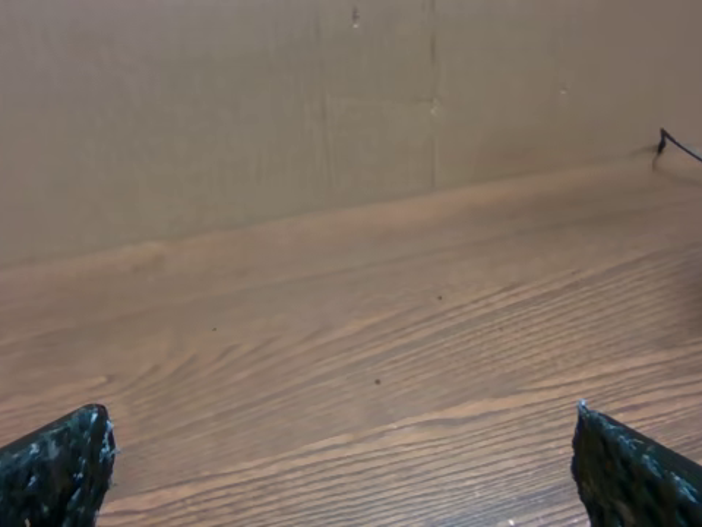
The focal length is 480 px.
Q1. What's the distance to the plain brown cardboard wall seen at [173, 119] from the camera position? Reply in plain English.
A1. The plain brown cardboard wall seen at [173, 119] sits about 54.5 centimeters away.

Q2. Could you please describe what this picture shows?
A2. Two dark, shiny gripper fingers reach in at the lower corners over a mostly empty brown wood-grain surface, with a plain brownish wall behind it and a thin black wire-like object at the right edge.

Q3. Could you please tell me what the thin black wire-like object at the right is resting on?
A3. The wood-grain surface

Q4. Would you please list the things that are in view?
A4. Wood-grain surface, plain brownish wall, two dark gripper fingers, thin black wire-like object

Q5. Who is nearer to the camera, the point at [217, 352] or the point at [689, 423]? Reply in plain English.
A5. The point at [689, 423], by the look of it.

